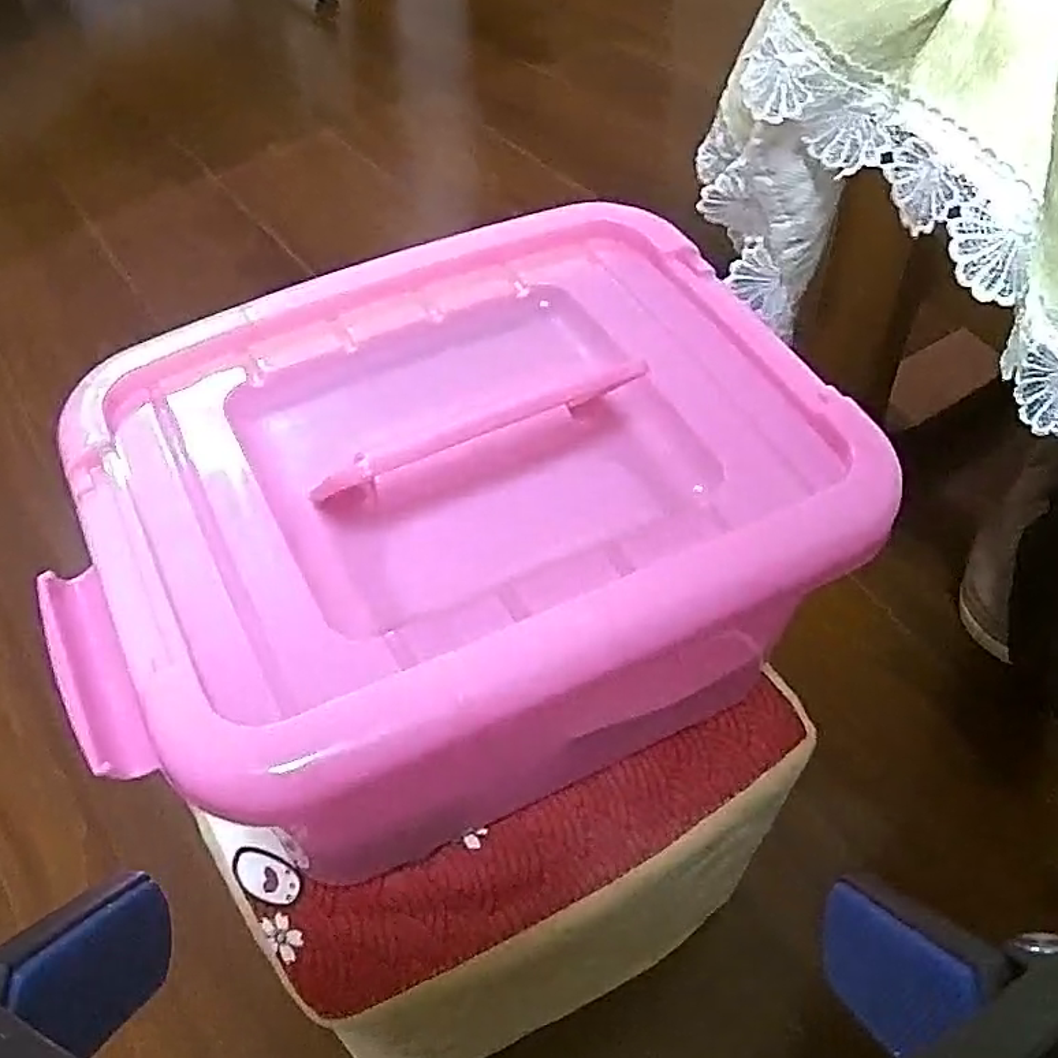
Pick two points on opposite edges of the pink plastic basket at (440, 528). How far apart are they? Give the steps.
Actual span: about 20.1 cm
Edges: (359, 267), (558, 788)
Apparent span = sqrt((558 - 359)^2 + (788 - 267)^2) = 558 px
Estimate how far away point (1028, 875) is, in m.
0.56
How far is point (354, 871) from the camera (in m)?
0.36
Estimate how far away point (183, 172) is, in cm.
103.9
